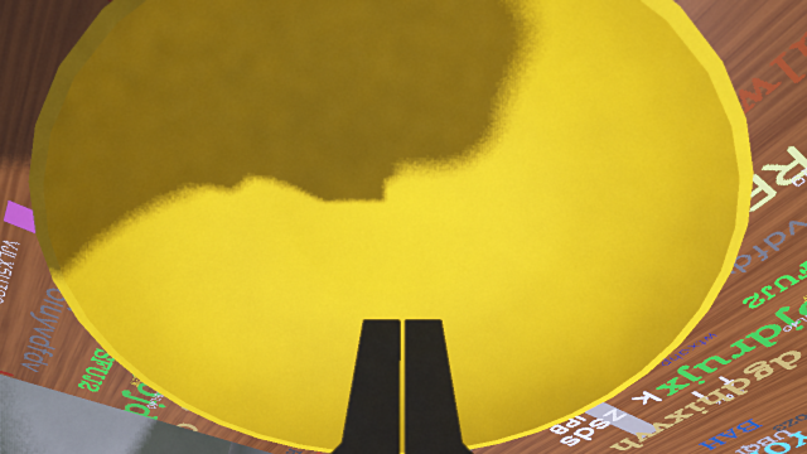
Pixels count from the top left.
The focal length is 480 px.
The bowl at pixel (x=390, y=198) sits 0.055 m from the gripper's fingertips.
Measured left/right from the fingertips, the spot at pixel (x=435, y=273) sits 0.013 m right.
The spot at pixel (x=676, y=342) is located 0.092 m from the end effector's fingertips.
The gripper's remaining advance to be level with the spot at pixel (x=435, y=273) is 0.056 m.
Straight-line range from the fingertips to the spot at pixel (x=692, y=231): 0.088 m.
